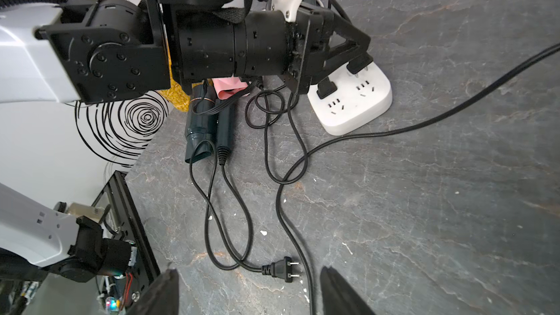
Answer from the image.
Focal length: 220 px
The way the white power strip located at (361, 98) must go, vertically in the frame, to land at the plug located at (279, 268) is down.
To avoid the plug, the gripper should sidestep left.
